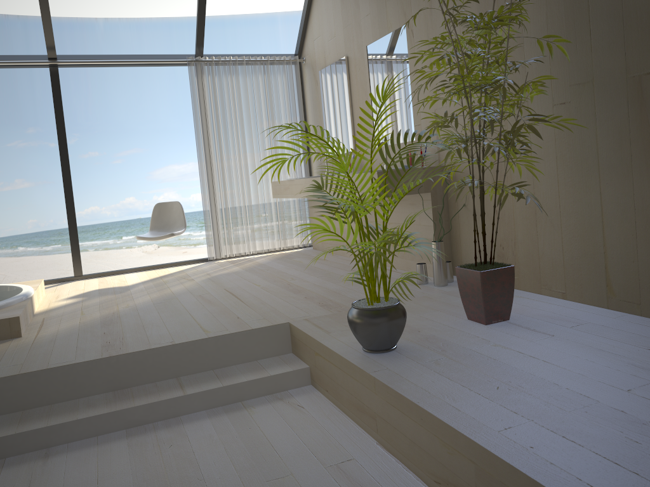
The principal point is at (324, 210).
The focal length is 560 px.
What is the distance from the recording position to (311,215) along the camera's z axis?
238 inches

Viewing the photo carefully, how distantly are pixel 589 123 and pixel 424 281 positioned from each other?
1.48 meters

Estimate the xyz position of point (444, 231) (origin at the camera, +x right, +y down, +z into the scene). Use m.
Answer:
(0.76, 0.14, 3.61)

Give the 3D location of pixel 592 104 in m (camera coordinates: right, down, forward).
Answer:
(1.29, -0.51, 2.71)

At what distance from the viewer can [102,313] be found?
12.3 feet

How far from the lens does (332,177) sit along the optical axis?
227 cm

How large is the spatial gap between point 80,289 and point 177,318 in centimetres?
188

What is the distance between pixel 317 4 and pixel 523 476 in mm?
5065

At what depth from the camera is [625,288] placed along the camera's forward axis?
2.65m

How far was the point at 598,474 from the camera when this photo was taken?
1352 mm

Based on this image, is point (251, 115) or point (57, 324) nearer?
point (57, 324)

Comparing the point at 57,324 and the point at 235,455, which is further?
the point at 57,324

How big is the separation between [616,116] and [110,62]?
449cm

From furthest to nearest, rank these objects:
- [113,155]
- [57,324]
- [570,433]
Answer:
1. [113,155]
2. [57,324]
3. [570,433]

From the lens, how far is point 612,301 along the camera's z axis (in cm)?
272

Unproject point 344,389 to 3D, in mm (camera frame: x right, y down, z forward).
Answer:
(86, 772, 2417)

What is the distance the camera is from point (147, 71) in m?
15.3

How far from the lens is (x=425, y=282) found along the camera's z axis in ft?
12.2

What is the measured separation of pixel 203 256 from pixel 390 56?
40.6 feet

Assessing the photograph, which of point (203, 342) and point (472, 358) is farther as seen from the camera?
point (203, 342)

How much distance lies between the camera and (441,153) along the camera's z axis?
154 inches

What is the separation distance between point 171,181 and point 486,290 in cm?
1395

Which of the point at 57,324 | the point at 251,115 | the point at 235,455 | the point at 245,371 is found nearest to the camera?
the point at 235,455
